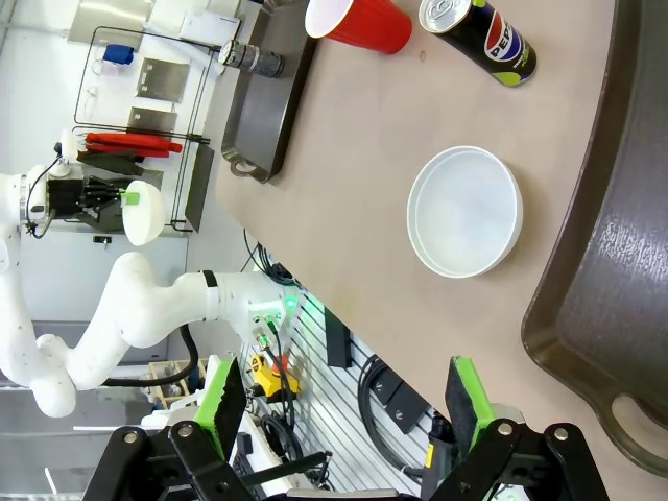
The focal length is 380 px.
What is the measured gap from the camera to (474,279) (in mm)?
348

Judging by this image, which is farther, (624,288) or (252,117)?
(252,117)

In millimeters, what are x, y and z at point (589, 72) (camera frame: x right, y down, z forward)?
(213, -159, 245)

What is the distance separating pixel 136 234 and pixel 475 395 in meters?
0.65

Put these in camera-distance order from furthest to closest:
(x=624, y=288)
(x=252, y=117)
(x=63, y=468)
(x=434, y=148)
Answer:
1. (x=63, y=468)
2. (x=252, y=117)
3. (x=434, y=148)
4. (x=624, y=288)

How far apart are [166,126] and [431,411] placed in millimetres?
3888

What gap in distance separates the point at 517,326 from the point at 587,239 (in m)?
0.10

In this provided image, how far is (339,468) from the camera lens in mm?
726

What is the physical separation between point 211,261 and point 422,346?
3393 millimetres

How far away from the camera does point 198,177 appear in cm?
384.6

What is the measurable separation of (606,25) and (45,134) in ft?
13.83

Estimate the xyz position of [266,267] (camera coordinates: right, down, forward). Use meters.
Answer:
(-0.170, 0.020, 0.882)

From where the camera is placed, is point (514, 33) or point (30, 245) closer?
point (514, 33)

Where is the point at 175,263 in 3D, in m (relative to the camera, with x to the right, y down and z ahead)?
(-1.928, 0.050, 4.207)

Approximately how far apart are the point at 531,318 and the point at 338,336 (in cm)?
48.5

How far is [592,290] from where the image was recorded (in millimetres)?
252

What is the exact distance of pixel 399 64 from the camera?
1.393 feet

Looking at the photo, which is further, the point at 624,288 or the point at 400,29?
the point at 400,29

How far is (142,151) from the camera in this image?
3.40 meters

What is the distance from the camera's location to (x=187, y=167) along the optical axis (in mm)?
3763

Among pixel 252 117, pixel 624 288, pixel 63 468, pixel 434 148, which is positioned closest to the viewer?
pixel 624 288

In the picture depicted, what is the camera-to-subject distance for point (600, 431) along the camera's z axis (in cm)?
23.4

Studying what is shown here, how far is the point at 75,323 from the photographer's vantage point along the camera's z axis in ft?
12.00
